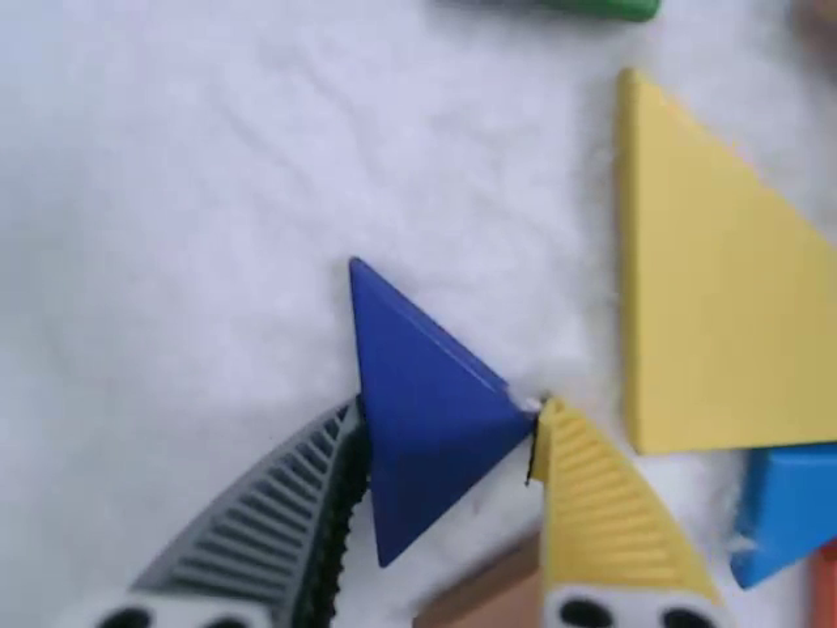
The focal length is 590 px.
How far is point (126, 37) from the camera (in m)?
0.101
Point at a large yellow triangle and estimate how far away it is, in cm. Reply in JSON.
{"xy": [706, 289], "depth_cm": 10.0}
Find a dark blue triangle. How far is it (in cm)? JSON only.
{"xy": [425, 424], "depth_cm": 11.3}
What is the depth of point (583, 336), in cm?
11.4
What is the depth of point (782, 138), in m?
0.099
